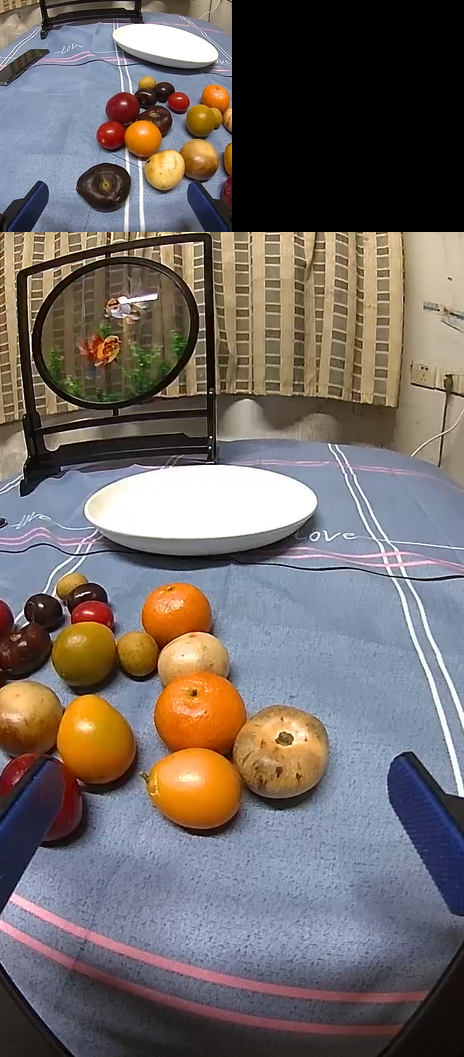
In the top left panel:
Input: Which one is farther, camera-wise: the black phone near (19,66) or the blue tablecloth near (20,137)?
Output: black phone
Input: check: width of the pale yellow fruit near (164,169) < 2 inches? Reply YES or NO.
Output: YES
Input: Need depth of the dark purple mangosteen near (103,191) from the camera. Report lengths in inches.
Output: 5.4
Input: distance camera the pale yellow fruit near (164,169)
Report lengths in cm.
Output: 14.1
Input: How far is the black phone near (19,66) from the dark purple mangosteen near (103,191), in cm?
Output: 34.1
